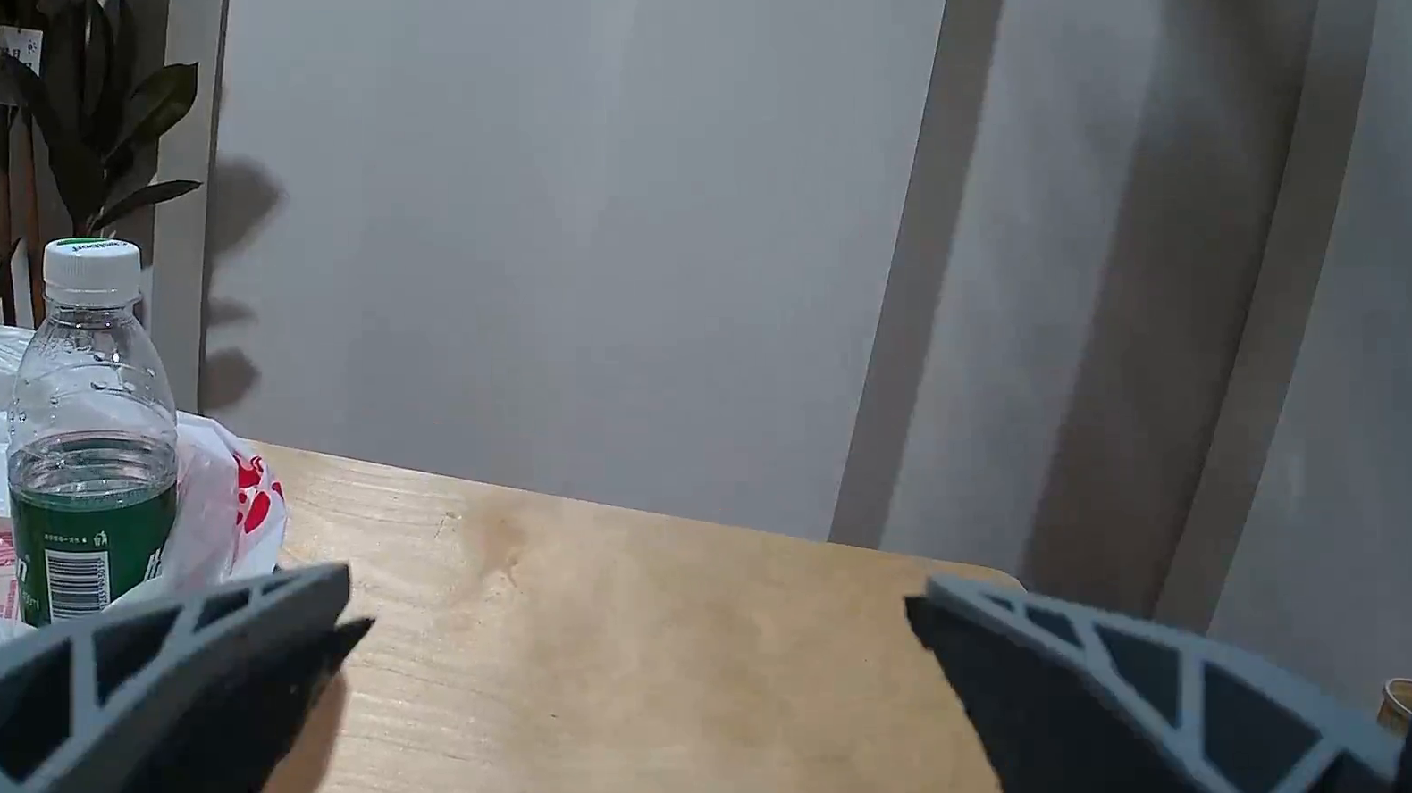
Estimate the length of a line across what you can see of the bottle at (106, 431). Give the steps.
True size: about 5.8 cm
Edge pixels: (8, 431), (176, 431)
Apparent size = 176 - 8 = 168 px
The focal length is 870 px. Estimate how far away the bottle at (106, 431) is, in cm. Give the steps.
Depth = focal length * true size / apparent size = 870 * 5.8 / 168 = 30.0 cm
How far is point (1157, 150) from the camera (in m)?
1.626
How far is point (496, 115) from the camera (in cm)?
164.4
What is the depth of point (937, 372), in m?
1.729
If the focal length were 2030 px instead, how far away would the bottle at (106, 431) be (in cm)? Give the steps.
Depth = focal length * true size / apparent size = 2030 * 5.8 / 168 = 70.1 cm
